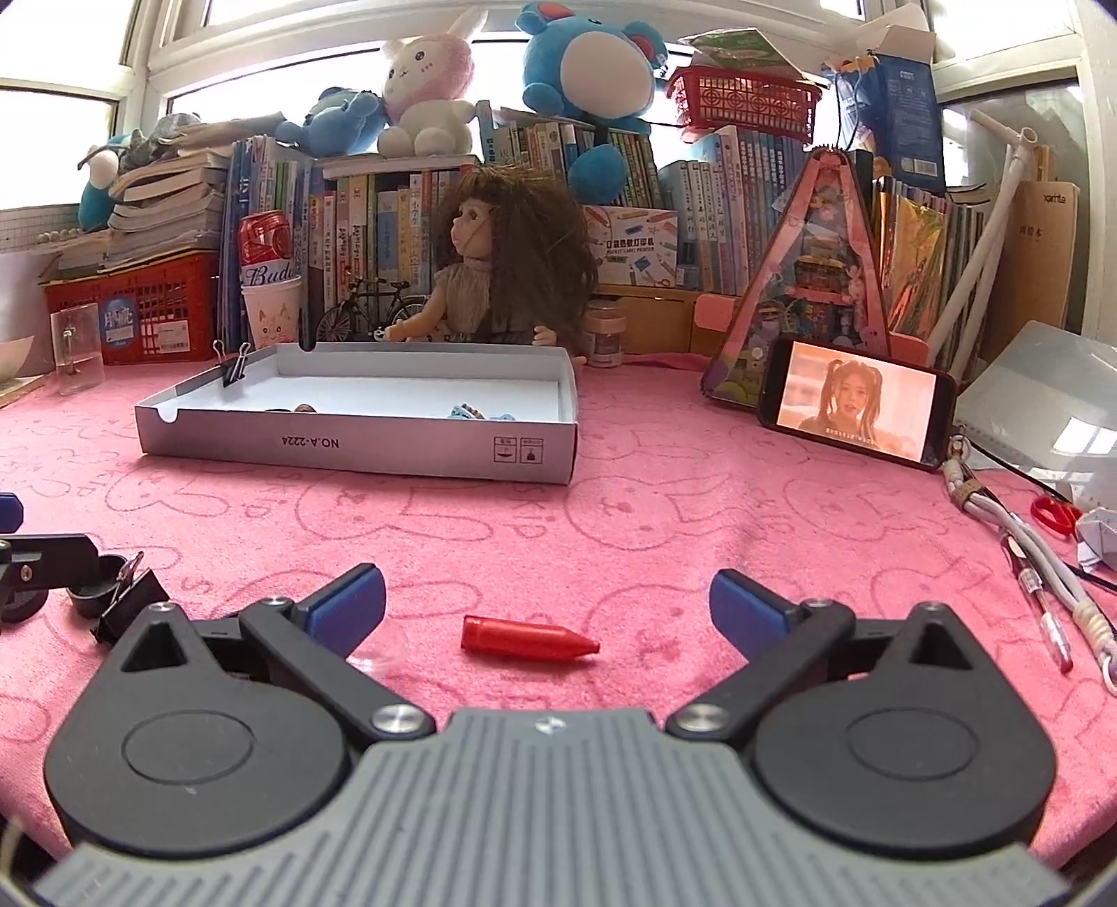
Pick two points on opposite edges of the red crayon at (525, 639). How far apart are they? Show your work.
Actual size ≈ 4.5 cm
Opposite edges: (462, 632), (599, 649)
Apparent size = √((599 − 462)² + (649 − 632)²) = 138 px
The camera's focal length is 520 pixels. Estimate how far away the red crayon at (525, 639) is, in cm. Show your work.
Depth = focal length × actual size / apparent size = 520 × 4.5 / 138 = 17.0 cm
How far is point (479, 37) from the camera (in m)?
0.636
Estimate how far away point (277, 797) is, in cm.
3.8
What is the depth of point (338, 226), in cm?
59.5
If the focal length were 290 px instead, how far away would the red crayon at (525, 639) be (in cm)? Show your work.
Depth = focal length × actual size / apparent size = 290 × 4.5 / 138 = 9.5 cm
